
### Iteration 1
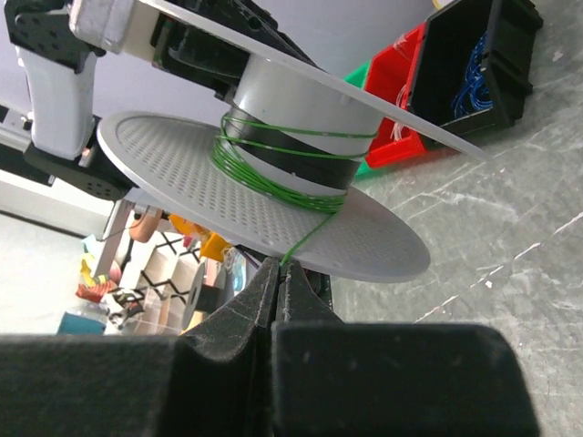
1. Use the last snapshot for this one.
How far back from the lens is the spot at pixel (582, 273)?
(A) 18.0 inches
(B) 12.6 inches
(B) 12.6 inches

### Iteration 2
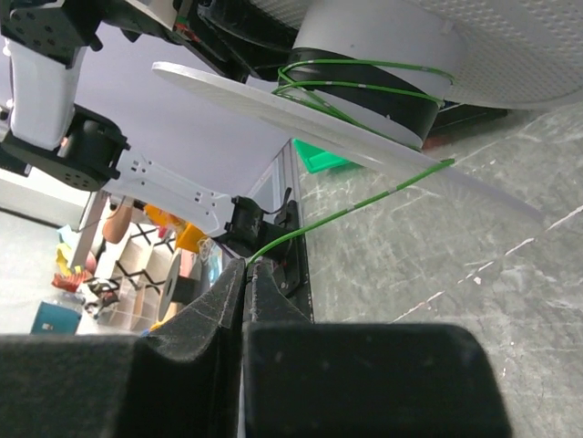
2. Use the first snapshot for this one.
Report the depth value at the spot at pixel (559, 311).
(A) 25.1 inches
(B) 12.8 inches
(B) 12.8 inches
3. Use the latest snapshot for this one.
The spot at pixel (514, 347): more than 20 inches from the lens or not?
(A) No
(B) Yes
(A) No
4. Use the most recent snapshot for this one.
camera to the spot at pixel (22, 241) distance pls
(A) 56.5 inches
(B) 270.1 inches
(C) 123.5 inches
(C) 123.5 inches
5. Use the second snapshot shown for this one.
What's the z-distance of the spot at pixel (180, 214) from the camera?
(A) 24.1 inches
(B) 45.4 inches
(A) 24.1 inches
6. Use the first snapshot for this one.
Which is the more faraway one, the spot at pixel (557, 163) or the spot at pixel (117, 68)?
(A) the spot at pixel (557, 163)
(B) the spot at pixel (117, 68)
(B) the spot at pixel (117, 68)
